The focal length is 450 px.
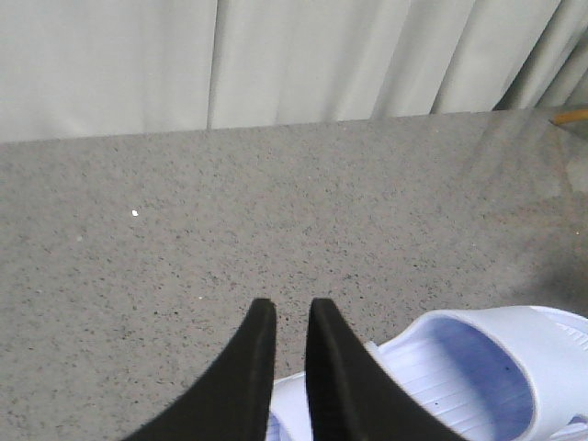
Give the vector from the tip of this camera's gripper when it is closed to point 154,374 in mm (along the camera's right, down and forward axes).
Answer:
(-90, 78, 179)

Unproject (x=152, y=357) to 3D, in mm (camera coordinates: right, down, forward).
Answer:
(-94, 104, 304)

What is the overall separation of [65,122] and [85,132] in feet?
0.070

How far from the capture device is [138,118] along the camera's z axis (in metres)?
0.481

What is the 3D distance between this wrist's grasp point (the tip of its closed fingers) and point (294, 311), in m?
0.254

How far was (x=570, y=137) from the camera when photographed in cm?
82.9

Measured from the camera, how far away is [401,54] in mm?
637

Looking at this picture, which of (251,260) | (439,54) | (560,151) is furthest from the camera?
(560,151)

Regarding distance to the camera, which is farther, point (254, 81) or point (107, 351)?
point (254, 81)

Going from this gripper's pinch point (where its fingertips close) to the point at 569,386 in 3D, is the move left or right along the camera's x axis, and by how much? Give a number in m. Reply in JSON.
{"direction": "right", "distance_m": 0.155}

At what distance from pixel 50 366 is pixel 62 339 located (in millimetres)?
19

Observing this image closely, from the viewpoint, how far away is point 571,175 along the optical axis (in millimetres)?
708

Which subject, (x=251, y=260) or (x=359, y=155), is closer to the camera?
(x=251, y=260)

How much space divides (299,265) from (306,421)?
6.78 inches

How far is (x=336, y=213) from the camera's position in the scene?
0.478 m

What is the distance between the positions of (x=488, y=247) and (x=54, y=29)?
1.564ft

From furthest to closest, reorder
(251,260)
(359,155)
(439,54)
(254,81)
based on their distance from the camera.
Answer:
(439,54) > (359,155) > (254,81) > (251,260)

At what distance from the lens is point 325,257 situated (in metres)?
0.422

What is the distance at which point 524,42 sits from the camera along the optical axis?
2.491ft

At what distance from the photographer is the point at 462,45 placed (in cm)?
69.4

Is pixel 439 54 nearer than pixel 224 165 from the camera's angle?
No

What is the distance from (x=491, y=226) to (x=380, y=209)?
0.141m

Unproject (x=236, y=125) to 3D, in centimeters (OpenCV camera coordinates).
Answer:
(-7.1, -9.4, 55.2)

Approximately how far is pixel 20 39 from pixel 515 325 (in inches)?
17.24

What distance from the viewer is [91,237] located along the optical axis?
36.7 cm

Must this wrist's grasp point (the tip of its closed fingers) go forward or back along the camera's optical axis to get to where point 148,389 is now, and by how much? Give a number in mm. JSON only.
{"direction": "forward", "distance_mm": 171}

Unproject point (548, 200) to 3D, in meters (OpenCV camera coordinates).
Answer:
(0.347, -0.002, 0.626)
